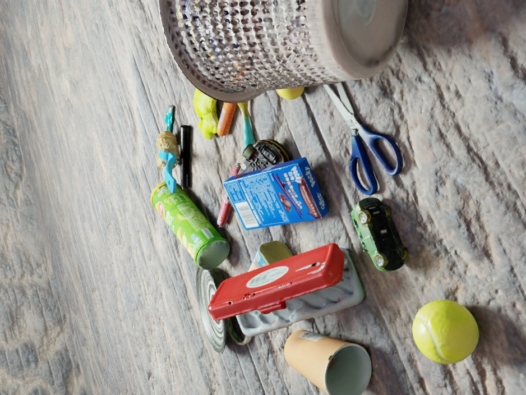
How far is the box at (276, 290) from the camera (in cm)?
70.9
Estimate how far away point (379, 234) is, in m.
0.594
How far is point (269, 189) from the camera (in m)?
0.732
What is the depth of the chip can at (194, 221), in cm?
101.4
